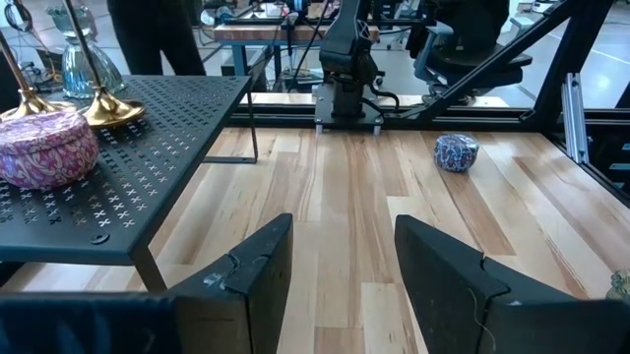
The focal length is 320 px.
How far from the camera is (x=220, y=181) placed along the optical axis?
46.8 cm

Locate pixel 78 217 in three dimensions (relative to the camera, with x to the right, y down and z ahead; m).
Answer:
(-0.154, 0.024, 0.203)

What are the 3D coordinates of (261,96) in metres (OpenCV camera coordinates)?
(-0.126, -0.188, 0.717)

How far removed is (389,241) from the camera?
36.9cm

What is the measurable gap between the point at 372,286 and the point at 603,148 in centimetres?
56.4

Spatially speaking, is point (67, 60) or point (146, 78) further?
point (146, 78)

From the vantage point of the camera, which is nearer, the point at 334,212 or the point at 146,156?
the point at 146,156

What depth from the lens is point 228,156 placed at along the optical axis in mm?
521

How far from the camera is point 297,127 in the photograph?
607 millimetres

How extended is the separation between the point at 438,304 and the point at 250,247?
48 mm

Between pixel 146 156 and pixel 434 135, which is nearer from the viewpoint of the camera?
pixel 146 156

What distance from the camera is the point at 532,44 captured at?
50.2 cm

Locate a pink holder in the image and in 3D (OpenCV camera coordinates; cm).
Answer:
(44, 147), at (-18.1, -2.2, 21.0)

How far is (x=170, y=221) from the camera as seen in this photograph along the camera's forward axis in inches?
15.61

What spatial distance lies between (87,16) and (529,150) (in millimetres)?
667

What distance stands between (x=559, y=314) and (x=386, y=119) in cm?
57.3

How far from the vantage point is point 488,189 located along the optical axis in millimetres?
450

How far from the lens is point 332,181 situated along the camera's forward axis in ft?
1.533
